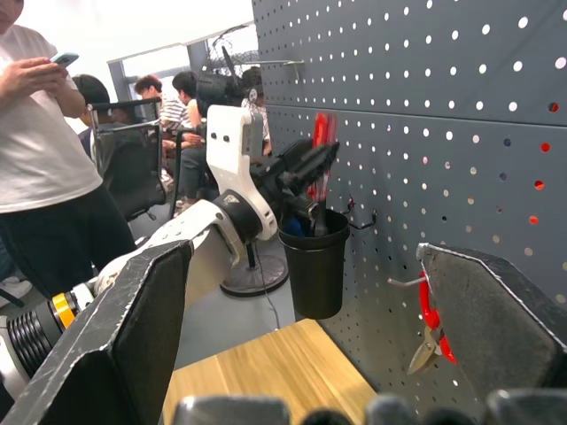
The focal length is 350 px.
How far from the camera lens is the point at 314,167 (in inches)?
14.08

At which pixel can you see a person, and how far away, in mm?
(44, 158), 981 mm

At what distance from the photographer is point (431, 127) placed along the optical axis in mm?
287

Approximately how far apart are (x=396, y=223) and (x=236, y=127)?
0.627 feet

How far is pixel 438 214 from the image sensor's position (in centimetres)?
30.4

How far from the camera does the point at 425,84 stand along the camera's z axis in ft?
0.93

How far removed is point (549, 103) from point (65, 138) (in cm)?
114.8

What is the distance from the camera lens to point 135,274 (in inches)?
2.91

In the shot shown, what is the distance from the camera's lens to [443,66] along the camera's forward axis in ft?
0.86

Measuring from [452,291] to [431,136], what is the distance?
232 mm

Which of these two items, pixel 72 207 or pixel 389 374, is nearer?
pixel 389 374

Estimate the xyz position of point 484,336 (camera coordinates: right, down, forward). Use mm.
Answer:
(45, 28, 76)

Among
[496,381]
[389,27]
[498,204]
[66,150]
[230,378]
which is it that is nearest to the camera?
[496,381]

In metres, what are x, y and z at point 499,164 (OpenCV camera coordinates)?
(0.152, -0.033, 0.240)

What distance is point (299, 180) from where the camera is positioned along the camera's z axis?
0.34 meters

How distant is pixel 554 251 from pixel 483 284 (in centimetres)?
19.4

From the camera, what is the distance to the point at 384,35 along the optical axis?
311 millimetres

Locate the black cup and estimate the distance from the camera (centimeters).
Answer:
[316,262], 37.4 centimeters

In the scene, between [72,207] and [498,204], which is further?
[72,207]
